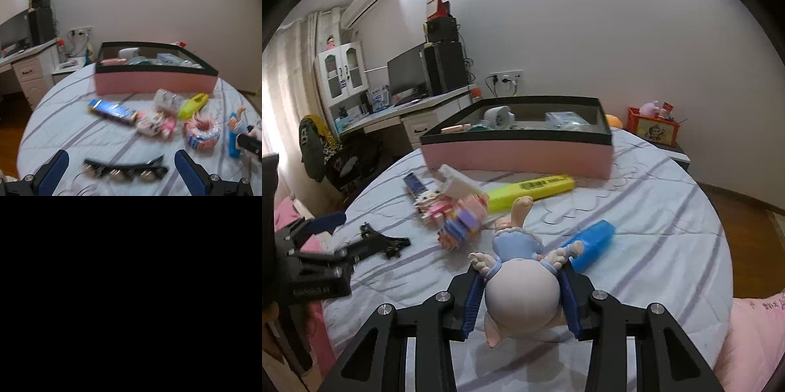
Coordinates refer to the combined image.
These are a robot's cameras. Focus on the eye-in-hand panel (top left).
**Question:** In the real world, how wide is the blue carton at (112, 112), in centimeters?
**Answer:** Something like 2.5 cm.

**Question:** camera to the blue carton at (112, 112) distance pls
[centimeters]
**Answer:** The blue carton at (112, 112) sits about 18.5 cm away.

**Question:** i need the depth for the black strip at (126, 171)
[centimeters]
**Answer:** Roughly 12.2 cm from the viewpoint.

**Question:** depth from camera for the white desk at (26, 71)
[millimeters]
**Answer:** I'd estimate 821 mm.

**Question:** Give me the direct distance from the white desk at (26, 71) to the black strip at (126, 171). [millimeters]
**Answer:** Around 1143 mm.

